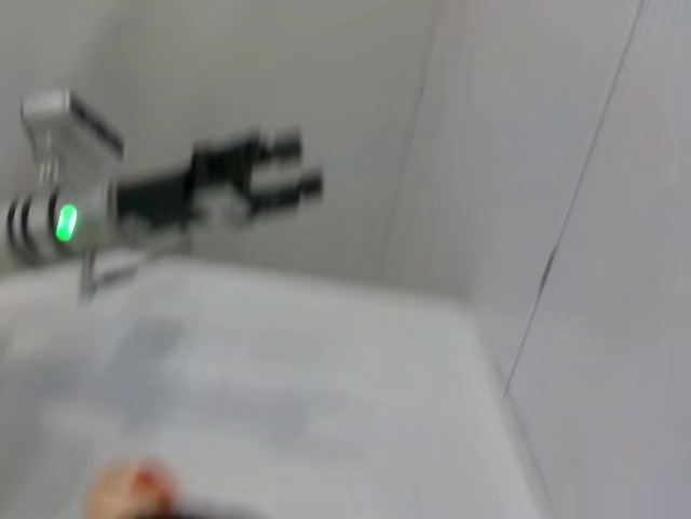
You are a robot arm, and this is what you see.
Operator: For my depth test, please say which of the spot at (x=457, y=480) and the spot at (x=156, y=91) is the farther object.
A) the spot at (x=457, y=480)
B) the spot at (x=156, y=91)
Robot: B
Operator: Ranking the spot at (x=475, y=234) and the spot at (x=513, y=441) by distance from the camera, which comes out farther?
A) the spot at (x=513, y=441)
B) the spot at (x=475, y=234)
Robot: B
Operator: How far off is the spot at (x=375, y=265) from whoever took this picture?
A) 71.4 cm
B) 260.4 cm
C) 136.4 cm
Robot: C
